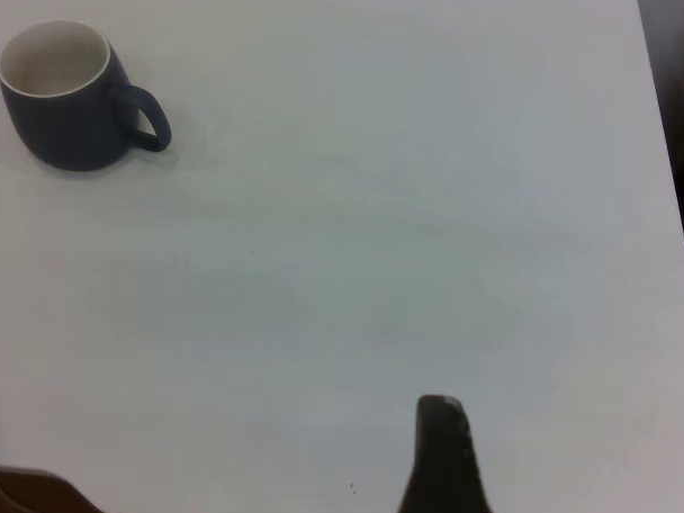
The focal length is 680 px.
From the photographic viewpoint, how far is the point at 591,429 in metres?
0.47

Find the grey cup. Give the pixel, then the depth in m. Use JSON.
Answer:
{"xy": [71, 99], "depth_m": 0.478}

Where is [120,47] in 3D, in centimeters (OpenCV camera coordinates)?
(-19.9, -18.8, 61.7)

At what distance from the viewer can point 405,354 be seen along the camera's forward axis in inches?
19.37

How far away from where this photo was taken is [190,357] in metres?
0.48

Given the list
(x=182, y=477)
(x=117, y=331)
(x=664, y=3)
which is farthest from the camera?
(x=664, y=3)

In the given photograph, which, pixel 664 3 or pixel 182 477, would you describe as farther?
pixel 664 3

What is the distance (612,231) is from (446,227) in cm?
13.1

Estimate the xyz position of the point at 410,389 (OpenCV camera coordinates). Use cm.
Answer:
(4.8, 9.3, 48.0)

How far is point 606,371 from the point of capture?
0.49 meters

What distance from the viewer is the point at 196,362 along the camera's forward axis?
0.48 m

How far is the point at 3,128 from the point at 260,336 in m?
0.29

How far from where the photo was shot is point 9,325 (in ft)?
1.60

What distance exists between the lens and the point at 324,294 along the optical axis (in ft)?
1.68

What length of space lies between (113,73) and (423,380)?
12.34 inches

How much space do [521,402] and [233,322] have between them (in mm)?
211

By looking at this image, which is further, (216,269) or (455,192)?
(455,192)

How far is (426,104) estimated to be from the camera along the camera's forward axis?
60.2 cm
